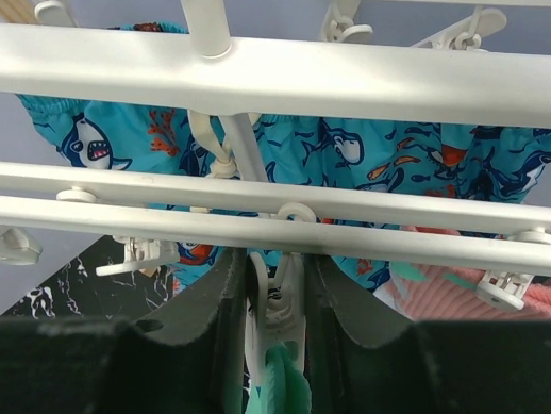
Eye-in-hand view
Question: Is pixel x=530, y=114 out past 0.05 m from the camera? (Y/N)
Answer: Y

Question: How far is pixel x=255, y=186 from where the picture was taken?
Answer: 0.125 m

Question: If you stretched a string from pixel x=389, y=67 straight to pixel x=371, y=81, how long would it be?
Answer: 0.007 m

Question: Pixel x=328, y=327 vs pixel x=371, y=81, which is nearer the lens?
Answer: pixel x=328, y=327

Question: Is the separation between pixel x=86, y=260 and the camera under 1 m? (Y/N)
Answer: Y

Question: Camera-to-pixel x=130, y=235 range?
Answer: 0.127 m

Question: the depth at pixel x=389, y=67?
Answer: 0.113 m

